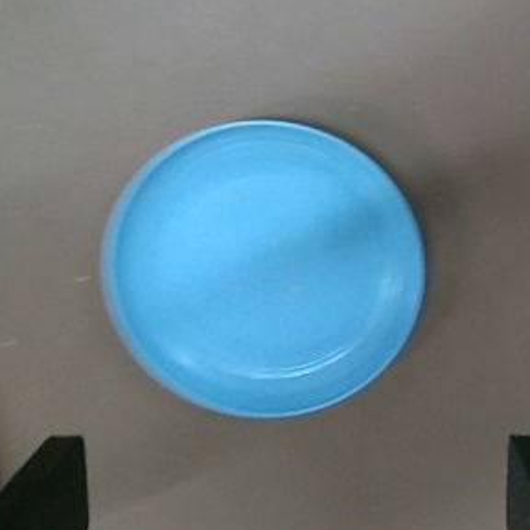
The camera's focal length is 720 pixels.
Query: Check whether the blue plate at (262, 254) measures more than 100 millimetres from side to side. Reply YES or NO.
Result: YES
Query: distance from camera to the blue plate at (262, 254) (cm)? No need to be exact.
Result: 47 centimetres
